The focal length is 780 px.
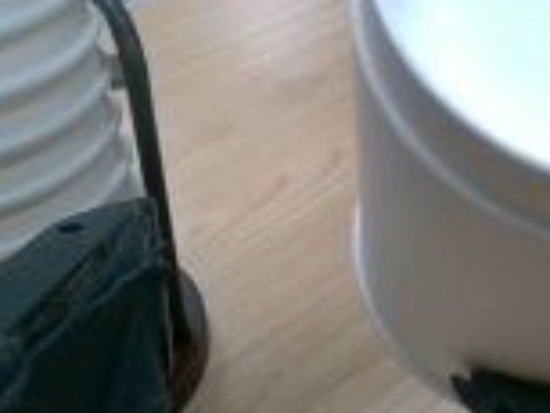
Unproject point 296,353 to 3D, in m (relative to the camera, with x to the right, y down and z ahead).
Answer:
(0.009, 0.054, 0.288)

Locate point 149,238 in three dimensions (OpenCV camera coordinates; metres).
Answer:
(-0.015, 0.004, 0.098)

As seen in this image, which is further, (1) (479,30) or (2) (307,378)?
(2) (307,378)

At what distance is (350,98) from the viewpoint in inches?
16.97

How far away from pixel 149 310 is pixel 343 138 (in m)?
0.31

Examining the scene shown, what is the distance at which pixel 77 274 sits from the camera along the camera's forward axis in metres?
0.09

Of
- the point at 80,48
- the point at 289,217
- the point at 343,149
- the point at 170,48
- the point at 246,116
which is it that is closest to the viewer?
the point at 80,48

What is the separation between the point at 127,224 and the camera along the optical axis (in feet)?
0.32

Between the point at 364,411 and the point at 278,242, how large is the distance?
0.10 meters

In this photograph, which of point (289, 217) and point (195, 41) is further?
point (195, 41)

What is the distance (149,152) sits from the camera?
0.24m

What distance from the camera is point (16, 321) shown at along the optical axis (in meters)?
0.07

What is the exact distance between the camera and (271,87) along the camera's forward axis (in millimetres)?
451

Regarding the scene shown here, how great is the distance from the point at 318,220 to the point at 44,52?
0.17m

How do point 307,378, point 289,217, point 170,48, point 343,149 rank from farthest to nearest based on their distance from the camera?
point 170,48
point 343,149
point 289,217
point 307,378

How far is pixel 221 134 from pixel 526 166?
342 millimetres

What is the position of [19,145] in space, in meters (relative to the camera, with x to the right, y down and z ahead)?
(-0.061, -0.015, 0.206)

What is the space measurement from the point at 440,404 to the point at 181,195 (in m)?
0.17

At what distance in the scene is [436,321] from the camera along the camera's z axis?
12.3 cm

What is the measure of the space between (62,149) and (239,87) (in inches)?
9.67

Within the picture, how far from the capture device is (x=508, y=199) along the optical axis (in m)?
0.09

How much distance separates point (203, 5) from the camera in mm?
554

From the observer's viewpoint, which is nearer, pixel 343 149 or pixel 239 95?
pixel 343 149
